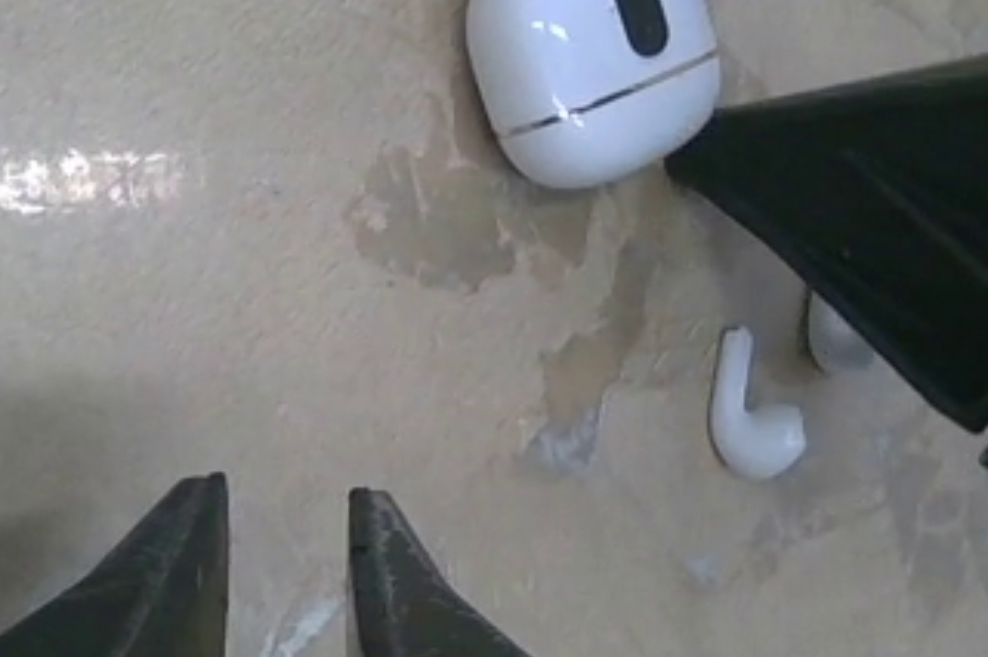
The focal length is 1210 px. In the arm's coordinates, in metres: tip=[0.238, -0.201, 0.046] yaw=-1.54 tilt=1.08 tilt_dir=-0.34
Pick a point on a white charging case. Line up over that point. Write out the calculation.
White charging case: at (594, 60)
Spot straight below the gripper: (151, 505)
Error right in the image ≈ 0.068 m
Error up in the image ≈ 0.075 m
Image right, in the arm's axes = (cos(yaw), sin(yaw)) = (cos(-1.54), sin(-1.54)) = (0.031, -1.000)
Image up, in the arm's axes = (-sin(yaw), cos(yaw)) = (1.000, 0.031)
Move = error right × image right + error up × image up = 0.068 × (0.031, -1.000) + 0.075 × (1.000, 0.031) = (0.077, -0.066) m
Target = tip + move = (0.238, -0.201) + (0.077, -0.066) = (0.315, -0.267) m
Length of the move = √(0.077² + (-0.066)²) = 0.101 m
Lined up before the move (within 0.02 m)? 0.101 ≥ 0.02, so no
